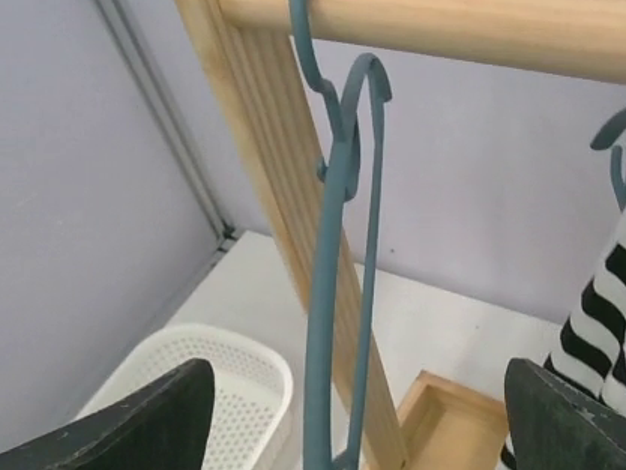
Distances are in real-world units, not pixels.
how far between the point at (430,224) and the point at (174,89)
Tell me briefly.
Roughly 16.3 in.
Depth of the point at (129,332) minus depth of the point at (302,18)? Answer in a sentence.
The point at (129,332) is 28.9 in farther back.
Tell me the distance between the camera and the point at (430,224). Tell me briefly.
30.4 in from the camera.
